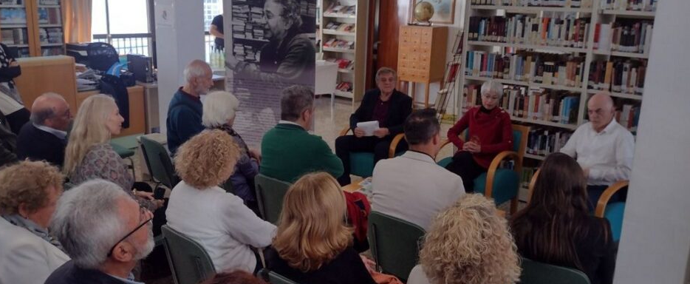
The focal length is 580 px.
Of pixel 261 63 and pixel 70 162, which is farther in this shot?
pixel 261 63

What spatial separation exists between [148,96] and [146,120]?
0.30 metres

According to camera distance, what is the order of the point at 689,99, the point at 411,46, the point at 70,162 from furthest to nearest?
the point at 411,46 → the point at 70,162 → the point at 689,99

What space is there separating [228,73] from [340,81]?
5986 mm

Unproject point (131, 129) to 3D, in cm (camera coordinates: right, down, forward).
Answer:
(-256, -15, 693)

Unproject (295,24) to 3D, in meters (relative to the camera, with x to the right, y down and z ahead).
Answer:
(-0.47, -1.09, 5.40)

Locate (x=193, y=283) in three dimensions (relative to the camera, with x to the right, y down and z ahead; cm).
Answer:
(-71, 67, 274)

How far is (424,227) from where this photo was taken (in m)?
3.02

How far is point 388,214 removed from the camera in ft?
9.64

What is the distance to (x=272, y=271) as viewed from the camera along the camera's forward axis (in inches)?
88.2

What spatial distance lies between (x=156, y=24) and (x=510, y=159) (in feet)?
12.9

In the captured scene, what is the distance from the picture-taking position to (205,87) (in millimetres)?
4813

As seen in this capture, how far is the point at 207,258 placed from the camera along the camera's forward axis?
2.47 metres

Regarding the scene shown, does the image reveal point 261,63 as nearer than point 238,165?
No

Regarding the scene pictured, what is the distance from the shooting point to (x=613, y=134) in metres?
4.29

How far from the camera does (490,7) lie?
18.3ft

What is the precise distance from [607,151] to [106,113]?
137 inches

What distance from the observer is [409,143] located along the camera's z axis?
333 cm

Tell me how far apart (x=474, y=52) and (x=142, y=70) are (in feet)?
13.0

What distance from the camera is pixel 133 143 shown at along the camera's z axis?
274 inches

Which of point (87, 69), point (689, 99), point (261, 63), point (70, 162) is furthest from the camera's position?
point (87, 69)

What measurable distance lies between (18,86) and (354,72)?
19.1ft

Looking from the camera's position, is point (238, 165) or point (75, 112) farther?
point (75, 112)
